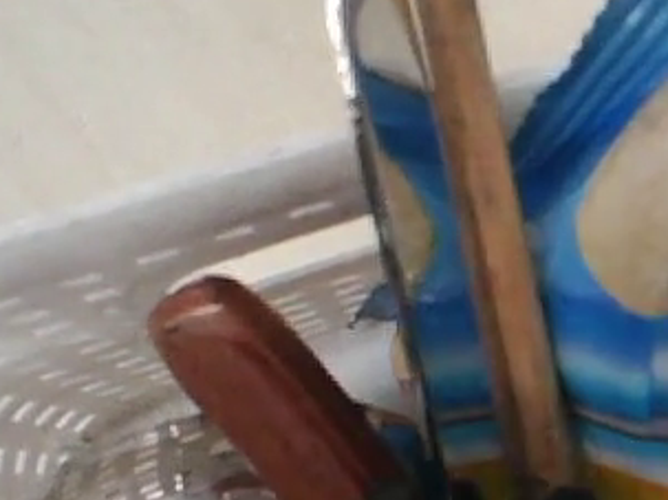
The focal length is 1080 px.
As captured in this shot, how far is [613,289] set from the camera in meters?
0.106

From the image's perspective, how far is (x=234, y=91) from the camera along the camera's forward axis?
0.702ft

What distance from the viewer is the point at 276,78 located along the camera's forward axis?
214 millimetres

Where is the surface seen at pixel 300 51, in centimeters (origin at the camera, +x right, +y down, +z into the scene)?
(-0.6, -3.8, 21.5)

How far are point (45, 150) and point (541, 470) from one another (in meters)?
0.137

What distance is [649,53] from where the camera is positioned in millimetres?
102

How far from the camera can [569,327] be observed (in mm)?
107

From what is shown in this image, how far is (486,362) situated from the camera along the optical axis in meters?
0.107

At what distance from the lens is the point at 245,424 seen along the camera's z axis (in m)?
0.106

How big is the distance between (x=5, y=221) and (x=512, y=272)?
0.135 metres

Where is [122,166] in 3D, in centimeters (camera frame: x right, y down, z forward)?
(-4.0, -1.6, 21.3)

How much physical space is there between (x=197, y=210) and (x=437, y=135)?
32 mm

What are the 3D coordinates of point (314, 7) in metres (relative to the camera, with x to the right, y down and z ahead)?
(-0.004, -0.047, 0.216)

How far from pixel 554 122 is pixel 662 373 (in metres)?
0.029

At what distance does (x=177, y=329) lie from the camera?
0.104 m

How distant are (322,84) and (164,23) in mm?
33

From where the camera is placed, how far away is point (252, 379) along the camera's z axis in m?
0.105

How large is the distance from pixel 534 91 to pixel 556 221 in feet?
0.048
